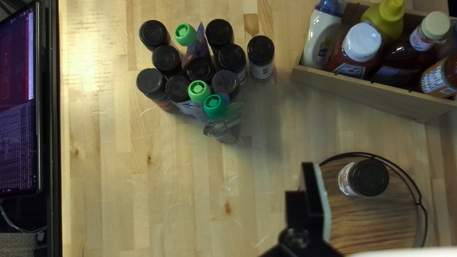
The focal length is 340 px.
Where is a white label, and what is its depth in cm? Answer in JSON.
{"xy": [353, 71], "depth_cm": 57.4}
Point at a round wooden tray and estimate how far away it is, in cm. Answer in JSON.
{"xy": [374, 224], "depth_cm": 62.0}
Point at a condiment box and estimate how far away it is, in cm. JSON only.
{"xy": [411, 105], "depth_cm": 59.2}
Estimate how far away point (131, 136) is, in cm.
64.2
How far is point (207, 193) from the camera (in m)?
0.638
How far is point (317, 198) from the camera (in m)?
0.118
